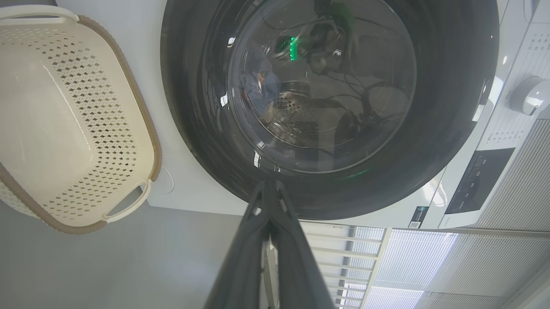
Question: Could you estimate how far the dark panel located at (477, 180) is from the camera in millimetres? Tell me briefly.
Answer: Depth: 391 millimetres.

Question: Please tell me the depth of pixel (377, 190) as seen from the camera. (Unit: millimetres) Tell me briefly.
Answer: About 365 millimetres from the camera.

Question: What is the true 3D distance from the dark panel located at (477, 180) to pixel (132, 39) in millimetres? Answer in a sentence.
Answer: It comes to 667 millimetres.

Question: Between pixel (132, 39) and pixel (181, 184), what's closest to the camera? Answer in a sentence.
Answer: Pixel (132, 39) is nearer the lens.

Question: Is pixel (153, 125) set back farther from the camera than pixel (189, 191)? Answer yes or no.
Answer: No.

